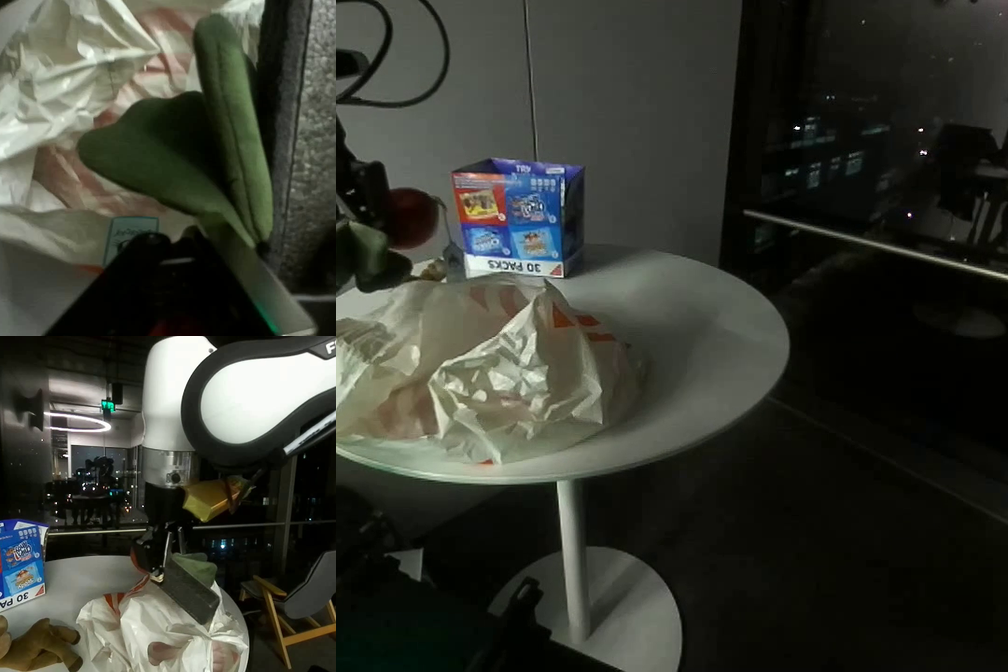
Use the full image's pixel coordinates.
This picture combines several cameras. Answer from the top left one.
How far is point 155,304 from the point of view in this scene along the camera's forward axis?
4.46 inches

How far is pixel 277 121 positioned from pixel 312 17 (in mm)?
33

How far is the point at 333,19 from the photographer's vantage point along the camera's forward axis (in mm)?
107

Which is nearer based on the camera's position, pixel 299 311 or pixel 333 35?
pixel 299 311

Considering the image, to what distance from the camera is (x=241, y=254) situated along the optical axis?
10.0 centimetres

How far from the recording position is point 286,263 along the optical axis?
0.12 meters

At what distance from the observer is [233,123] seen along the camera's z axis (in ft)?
0.37

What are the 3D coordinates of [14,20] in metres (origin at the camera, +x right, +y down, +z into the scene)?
(-0.167, -0.163, 0.413)

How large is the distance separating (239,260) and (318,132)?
0.163ft

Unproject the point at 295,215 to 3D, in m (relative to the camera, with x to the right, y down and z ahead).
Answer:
(0.042, 0.016, 0.113)

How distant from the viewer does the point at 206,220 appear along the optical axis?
0.382ft

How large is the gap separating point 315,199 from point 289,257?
2.1cm

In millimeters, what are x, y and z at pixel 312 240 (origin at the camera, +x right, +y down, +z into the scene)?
(49, 25, 116)

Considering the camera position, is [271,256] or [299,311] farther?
[271,256]

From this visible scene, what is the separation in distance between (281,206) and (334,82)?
0.144ft

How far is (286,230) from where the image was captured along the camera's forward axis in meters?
0.11

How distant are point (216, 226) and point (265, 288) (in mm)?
34

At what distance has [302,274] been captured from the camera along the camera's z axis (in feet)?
0.38

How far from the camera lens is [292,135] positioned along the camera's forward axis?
0.11 metres

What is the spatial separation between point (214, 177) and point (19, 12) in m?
0.38

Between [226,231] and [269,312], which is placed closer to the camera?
[269,312]
